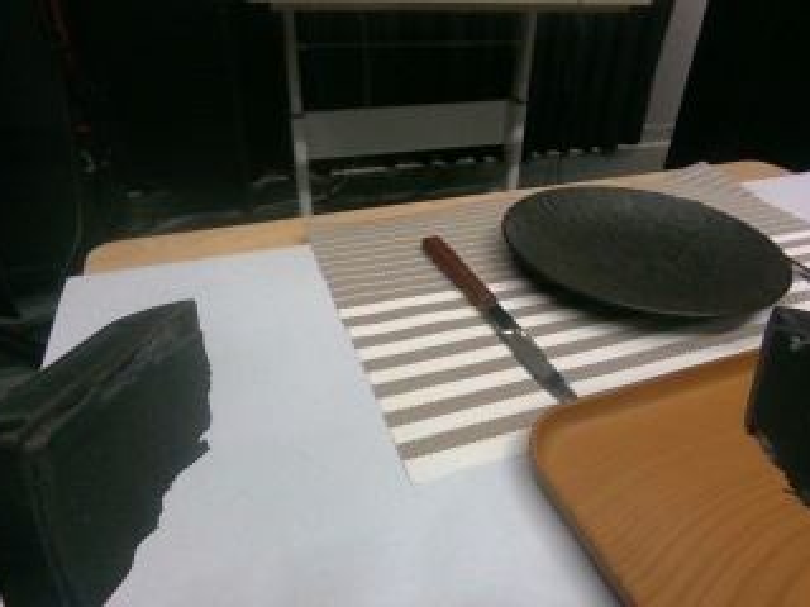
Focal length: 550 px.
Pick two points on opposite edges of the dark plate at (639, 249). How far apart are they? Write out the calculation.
Real span: about 20.3 cm
Edge pixels: (501, 227), (791, 275)
Span in the image = sqrt((791 - 501)^2 + (275 - 227)^2) = 294 px
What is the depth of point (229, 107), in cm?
159.8
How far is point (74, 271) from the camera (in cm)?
135.7
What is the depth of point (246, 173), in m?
1.689
